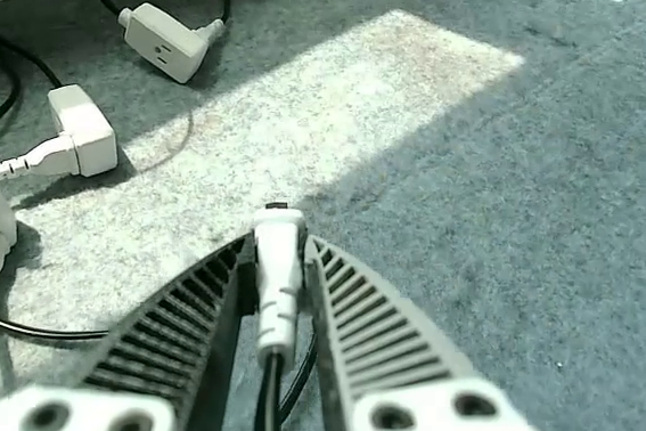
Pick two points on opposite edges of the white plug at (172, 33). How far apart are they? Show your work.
Actual size ≈ 5.2 cm
Edge pixels: (135, 8), (204, 54)
Size in the image = √((204 − 135)² + (54 − 8)²) = 83 px
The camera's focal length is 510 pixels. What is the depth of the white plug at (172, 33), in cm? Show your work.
Depth = focal length × actual size ÷ size in the image = 510 × 5.2 ÷ 83 = 32.0 cm
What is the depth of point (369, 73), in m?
0.370
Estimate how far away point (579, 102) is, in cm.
36.4
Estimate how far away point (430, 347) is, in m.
0.088
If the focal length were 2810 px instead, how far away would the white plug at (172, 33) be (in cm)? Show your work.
Depth = focal length × actual size ÷ size in the image = 2810 × 5.2 ÷ 83 = 176.0 cm
